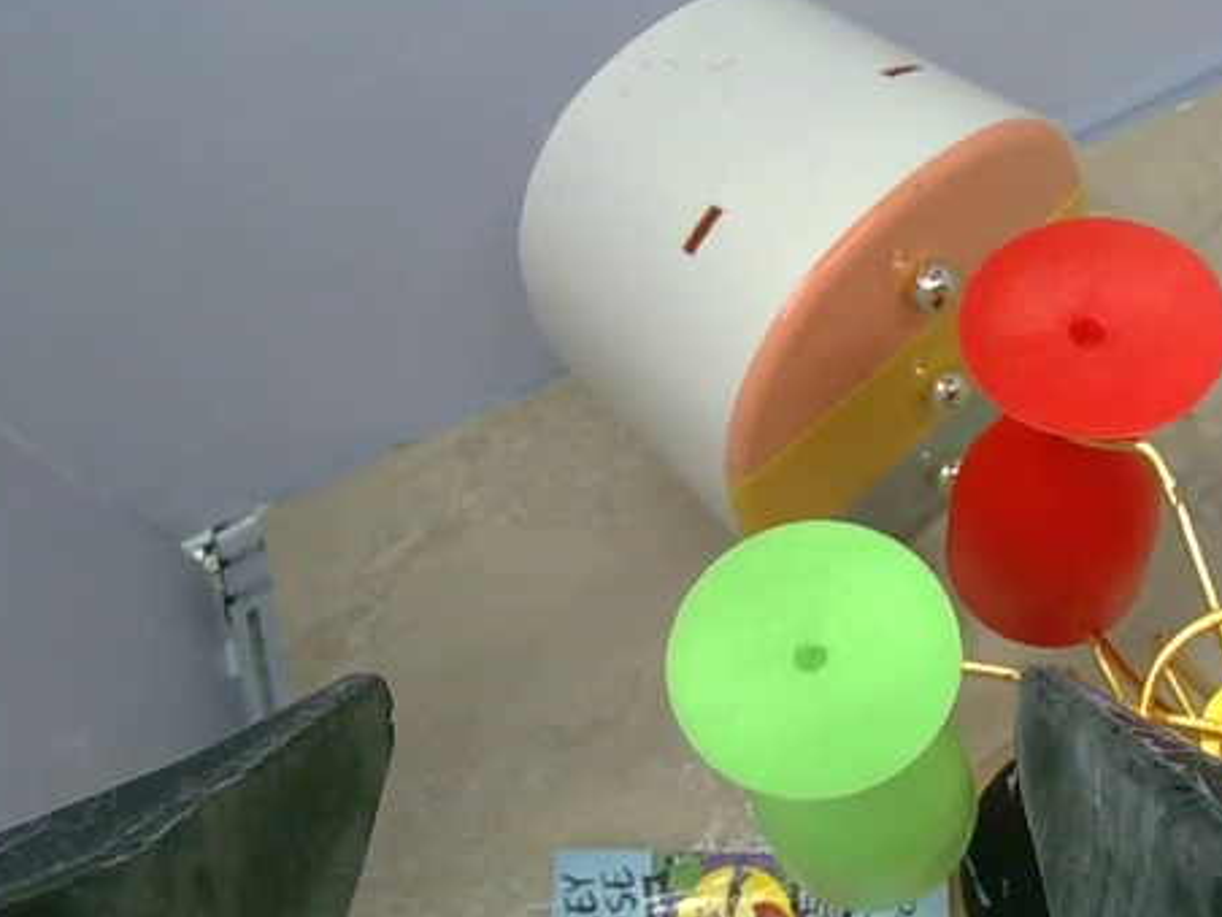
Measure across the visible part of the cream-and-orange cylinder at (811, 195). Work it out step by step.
Real size ≈ 21.2 cm
Edges: (673, 467), (890, 40)
Apparent size = √((890 − 673)² + (467 − 40)²) = 479 px
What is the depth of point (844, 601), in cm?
27.5
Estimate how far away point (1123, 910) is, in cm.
10.7
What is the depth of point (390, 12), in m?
0.499
